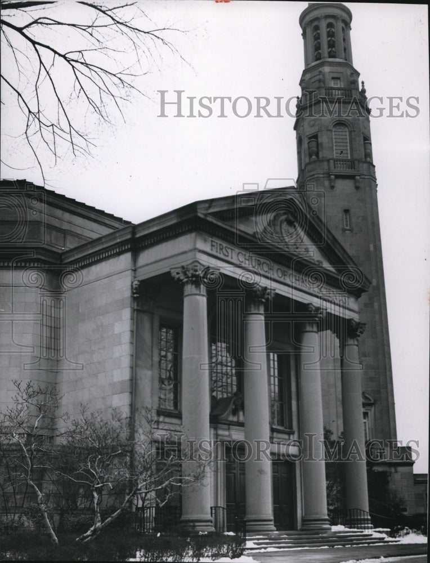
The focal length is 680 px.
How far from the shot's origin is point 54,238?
29406 mm

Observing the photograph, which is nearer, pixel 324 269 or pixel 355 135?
pixel 324 269

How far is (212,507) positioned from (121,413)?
14.6ft

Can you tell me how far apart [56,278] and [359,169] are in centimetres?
2198

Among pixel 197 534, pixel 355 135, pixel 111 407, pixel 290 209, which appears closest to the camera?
pixel 197 534

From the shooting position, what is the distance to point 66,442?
24.2 meters

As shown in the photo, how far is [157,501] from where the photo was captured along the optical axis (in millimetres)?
21875

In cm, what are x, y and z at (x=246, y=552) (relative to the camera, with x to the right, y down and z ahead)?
(98, 833, 2105)

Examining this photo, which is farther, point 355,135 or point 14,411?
point 355,135

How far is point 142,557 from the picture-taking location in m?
18.0

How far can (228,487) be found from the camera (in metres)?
27.9

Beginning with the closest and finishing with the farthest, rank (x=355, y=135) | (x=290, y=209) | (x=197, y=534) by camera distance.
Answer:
(x=197, y=534) → (x=290, y=209) → (x=355, y=135)

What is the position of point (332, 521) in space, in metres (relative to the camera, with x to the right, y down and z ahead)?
(5.23, 10.64, 30.34)

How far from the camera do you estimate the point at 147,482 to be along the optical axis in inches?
756

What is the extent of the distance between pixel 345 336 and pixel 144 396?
11420mm

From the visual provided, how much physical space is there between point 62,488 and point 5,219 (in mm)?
11591

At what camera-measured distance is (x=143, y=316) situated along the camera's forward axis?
2559cm

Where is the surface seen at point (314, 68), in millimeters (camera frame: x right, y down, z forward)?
(5872, -12489, 40250)

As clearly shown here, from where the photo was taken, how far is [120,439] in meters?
22.8

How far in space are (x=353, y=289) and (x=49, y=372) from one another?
577 inches

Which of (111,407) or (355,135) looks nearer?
(111,407)

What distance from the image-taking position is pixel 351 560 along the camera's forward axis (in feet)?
66.8

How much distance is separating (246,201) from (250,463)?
389 inches
